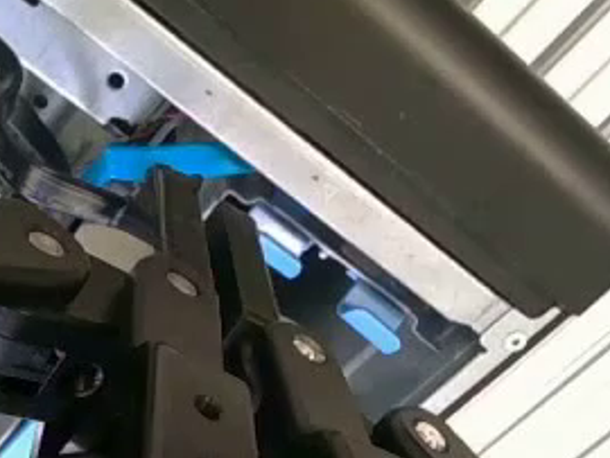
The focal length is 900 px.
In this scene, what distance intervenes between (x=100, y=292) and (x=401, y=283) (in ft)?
0.360

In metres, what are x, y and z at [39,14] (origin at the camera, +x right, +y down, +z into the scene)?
(-0.071, -0.058, 0.234)

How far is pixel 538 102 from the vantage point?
191 mm

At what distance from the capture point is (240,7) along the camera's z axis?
169 millimetres

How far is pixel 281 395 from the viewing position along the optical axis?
0.382 feet

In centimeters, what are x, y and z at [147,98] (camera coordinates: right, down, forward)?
(-4.4, -3.6, 24.7)

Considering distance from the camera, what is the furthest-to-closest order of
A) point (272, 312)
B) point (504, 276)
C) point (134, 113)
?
point (134, 113)
point (504, 276)
point (272, 312)

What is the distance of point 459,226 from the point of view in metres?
0.194

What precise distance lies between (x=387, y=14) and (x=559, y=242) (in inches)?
2.43

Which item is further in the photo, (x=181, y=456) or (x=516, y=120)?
(x=516, y=120)

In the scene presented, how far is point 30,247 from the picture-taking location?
0.356ft

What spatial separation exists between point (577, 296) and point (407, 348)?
0.049 metres

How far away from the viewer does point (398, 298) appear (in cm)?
21.8

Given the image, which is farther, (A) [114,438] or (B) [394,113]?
(B) [394,113]

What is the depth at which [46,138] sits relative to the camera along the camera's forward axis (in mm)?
324

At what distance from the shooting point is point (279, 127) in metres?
0.181

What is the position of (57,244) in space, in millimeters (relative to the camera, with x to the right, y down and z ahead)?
(-32, 2, 114)

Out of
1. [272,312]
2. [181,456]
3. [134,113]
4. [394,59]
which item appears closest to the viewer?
[181,456]

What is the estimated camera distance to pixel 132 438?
8.6 centimetres

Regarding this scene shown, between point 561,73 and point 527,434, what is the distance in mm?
172

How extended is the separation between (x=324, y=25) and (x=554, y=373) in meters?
0.286

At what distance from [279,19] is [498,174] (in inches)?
2.20
